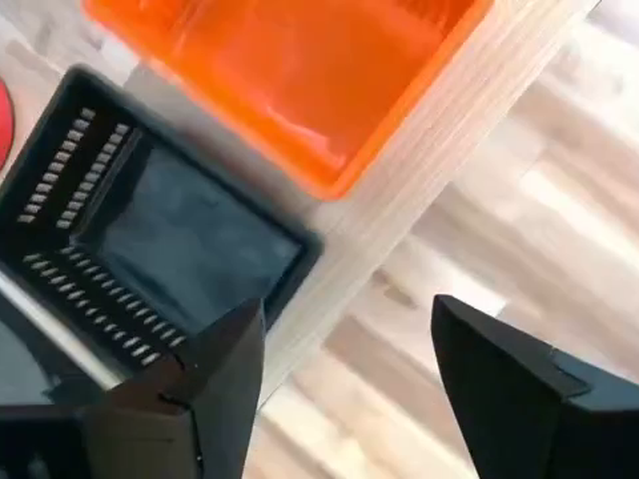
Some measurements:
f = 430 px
Centering the claw on the black basket at (95, 135) means moving it 134 mm left and 26 mm up.
Along the gripper's own axes, the orange basket at (310, 71) is offset from the fingertips by 10 mm left, 60 mm up and 171 mm forward.
The distance between the lens and the black basket at (95, 135) is 247 mm.
